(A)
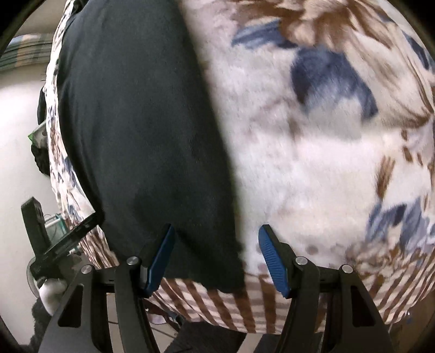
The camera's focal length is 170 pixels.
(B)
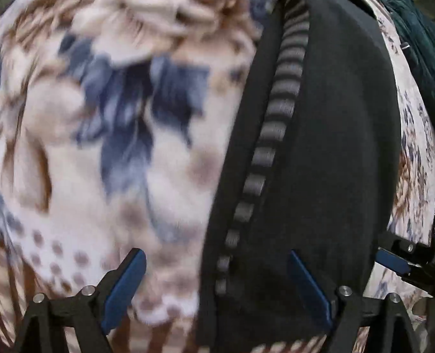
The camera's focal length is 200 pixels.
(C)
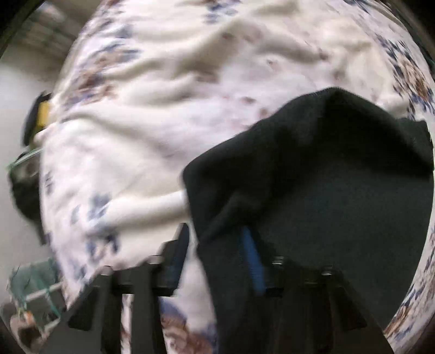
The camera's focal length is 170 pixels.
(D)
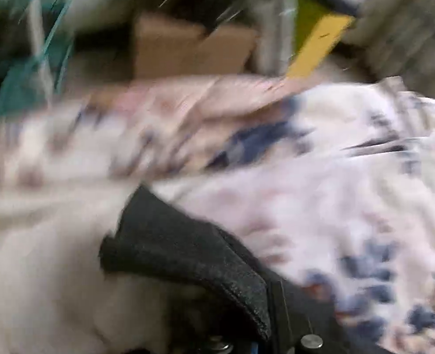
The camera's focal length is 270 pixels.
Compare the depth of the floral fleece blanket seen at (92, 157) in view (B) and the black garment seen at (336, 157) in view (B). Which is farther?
the black garment
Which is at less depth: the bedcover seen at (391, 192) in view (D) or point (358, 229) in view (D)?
point (358, 229) in view (D)
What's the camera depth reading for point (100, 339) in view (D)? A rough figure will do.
13 cm
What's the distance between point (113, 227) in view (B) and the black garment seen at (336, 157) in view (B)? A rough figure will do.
16 cm
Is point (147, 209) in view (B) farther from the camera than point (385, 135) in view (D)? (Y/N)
N
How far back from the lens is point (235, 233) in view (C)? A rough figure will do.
10 cm
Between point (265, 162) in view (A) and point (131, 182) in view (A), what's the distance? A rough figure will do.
12 cm
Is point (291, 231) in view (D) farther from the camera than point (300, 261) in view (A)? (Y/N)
Y
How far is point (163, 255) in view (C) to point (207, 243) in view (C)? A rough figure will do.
3 cm
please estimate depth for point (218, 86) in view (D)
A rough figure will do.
28 cm
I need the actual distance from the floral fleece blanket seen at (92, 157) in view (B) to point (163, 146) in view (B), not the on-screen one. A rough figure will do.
4 cm
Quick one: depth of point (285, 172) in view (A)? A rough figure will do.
8 cm
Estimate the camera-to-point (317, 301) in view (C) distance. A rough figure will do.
4 cm
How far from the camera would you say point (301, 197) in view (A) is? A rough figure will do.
8 cm
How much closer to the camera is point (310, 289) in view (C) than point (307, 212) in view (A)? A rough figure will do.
3 cm
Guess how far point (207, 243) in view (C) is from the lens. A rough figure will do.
10 cm
